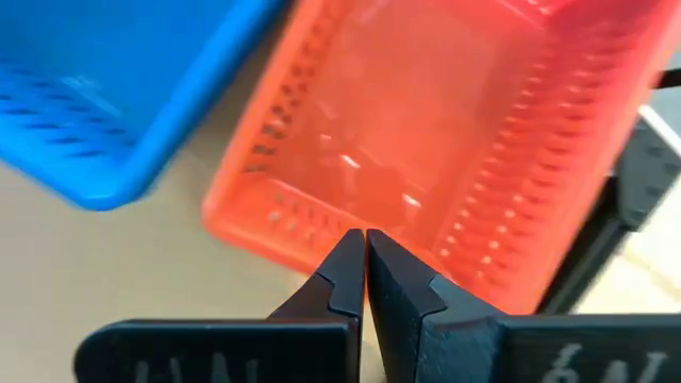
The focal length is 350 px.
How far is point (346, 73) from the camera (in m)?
0.21
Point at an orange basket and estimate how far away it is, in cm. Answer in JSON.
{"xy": [438, 120], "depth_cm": 22.3}
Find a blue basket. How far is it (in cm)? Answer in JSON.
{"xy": [119, 67], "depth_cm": 19.4}
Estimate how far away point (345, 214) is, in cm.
21.8
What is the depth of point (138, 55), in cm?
19.5
